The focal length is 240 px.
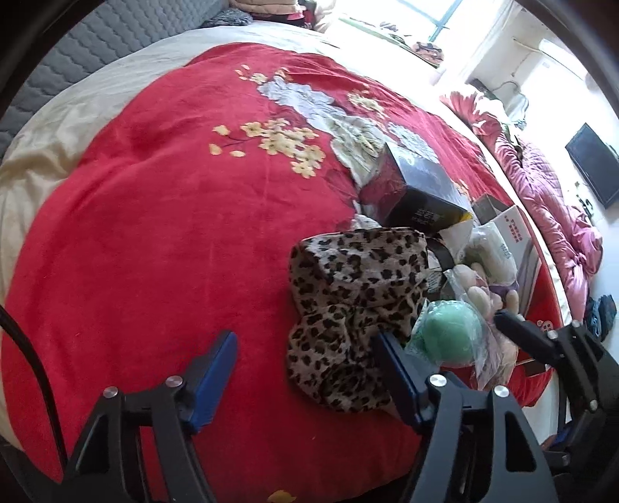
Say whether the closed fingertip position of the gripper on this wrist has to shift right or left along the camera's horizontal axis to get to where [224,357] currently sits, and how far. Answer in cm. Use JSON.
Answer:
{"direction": "left", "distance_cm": 3.6}

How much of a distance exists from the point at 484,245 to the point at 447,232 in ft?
0.121

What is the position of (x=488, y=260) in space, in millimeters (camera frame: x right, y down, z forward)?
(159, -9, 164)

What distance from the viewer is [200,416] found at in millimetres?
65

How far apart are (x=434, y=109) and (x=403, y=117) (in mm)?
434

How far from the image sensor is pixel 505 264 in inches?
6.07

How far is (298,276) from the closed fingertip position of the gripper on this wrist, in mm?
33

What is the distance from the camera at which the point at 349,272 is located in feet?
0.394

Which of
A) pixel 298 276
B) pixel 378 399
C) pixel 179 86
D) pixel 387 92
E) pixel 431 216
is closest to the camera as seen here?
pixel 378 399

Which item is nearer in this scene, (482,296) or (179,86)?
(482,296)

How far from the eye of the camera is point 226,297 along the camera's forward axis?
13.1cm

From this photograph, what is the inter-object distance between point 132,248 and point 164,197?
0.143 ft

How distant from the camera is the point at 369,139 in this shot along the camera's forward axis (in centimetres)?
29.2

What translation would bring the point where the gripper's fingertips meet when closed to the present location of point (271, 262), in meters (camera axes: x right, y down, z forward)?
(-0.023, -0.040, 0.021)

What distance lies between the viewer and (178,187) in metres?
0.147

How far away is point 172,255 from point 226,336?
0.064m

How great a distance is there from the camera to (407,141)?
0.345 metres

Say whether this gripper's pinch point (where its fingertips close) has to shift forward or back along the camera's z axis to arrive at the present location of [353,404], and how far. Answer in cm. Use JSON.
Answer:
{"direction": "back", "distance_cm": 2.2}

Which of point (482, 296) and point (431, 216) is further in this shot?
point (431, 216)

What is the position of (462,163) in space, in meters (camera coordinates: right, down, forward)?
(0.350, -0.244, 0.414)

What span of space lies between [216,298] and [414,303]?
0.108 metres

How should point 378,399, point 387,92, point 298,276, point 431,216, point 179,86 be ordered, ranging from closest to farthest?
point 378,399, point 298,276, point 431,216, point 179,86, point 387,92

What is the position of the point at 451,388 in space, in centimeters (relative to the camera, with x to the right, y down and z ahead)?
(5.2, 4.3, 6.7)

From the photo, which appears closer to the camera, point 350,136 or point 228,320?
point 228,320

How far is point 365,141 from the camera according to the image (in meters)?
0.281

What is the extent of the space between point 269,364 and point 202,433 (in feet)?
0.185

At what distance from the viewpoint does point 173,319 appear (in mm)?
115
